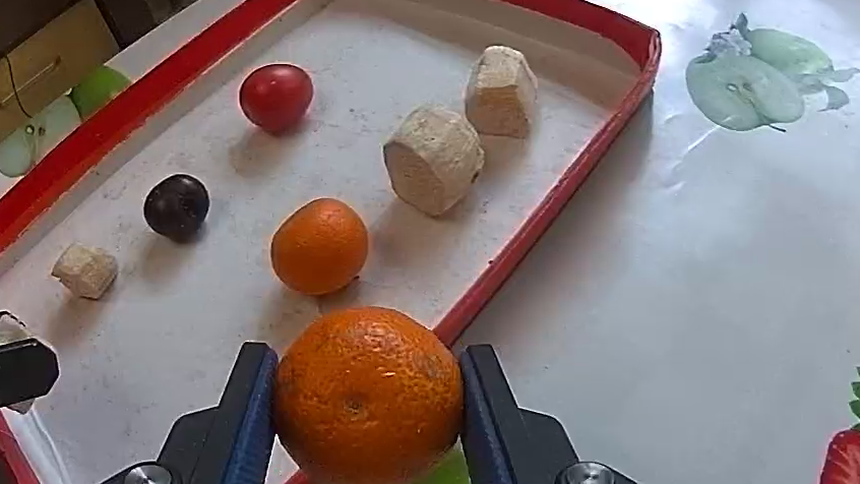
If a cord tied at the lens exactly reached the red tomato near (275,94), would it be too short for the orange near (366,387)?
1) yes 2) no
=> 2) no
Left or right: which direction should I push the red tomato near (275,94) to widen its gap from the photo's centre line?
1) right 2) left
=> 2) left
